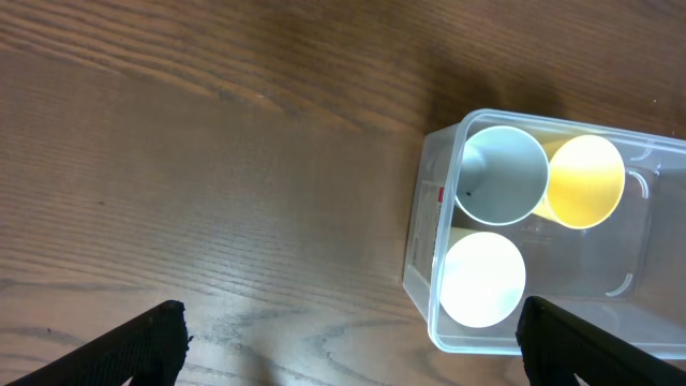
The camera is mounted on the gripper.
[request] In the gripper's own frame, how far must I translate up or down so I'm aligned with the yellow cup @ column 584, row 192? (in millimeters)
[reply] down: 61 millimeters
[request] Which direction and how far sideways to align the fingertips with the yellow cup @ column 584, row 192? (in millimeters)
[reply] right: 211 millimeters
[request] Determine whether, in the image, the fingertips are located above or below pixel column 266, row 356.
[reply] above
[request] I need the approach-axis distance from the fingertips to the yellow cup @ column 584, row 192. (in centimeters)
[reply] approx. 20.5 centimeters
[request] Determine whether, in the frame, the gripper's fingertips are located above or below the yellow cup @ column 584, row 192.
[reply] below
